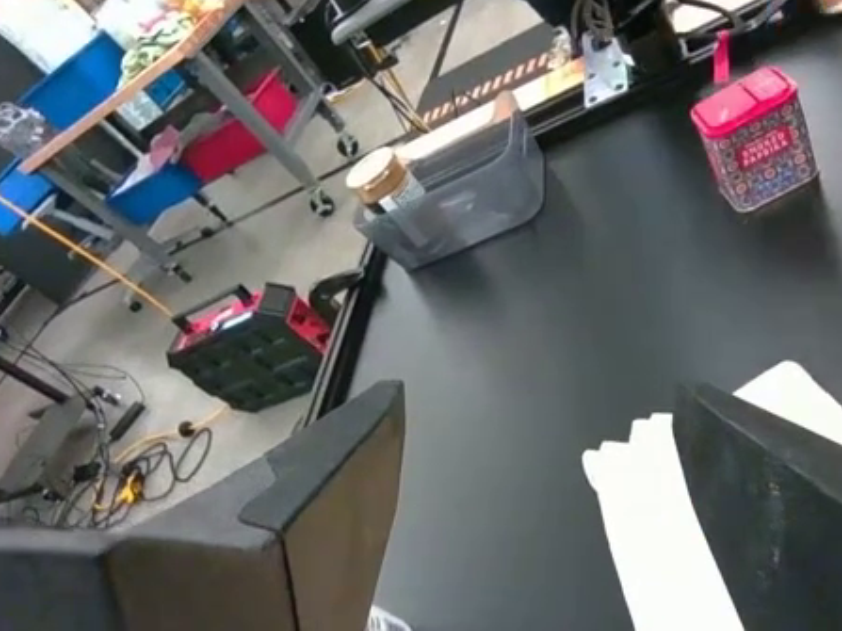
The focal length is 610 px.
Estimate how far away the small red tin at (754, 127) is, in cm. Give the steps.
True size ≈ 9.0 cm
Edge pixels: (736, 82), (781, 194)
Size in the image = √((781 - 736)² + (194 - 82)²) = 121 px
Depth = focal length × true size / size in the image = 610 × 9.0 / 121 = 45.4 cm
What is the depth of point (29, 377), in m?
3.012
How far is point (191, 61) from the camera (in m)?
2.670
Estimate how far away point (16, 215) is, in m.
3.295
